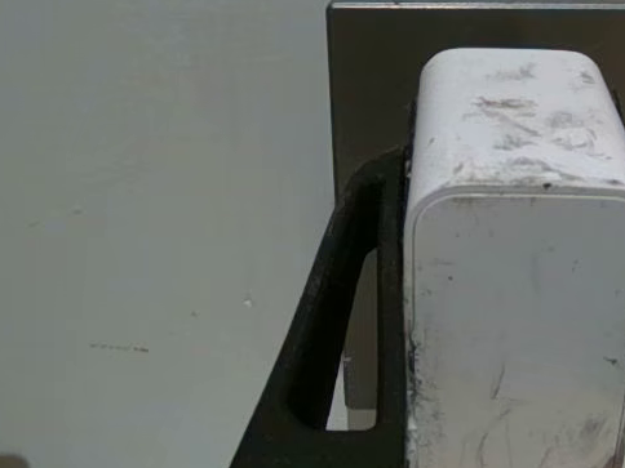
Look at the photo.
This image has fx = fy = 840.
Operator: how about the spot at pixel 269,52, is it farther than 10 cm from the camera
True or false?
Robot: true
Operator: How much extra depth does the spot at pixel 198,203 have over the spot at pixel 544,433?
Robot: 8.2 cm
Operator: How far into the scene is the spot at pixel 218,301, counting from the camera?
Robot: 19.8 cm
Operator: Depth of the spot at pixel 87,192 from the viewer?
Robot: 19.0 cm
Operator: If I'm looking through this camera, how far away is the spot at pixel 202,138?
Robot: 18.0 cm
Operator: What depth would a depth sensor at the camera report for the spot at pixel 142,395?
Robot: 21.3 cm
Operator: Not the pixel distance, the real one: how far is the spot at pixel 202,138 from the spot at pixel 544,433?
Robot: 10.2 cm
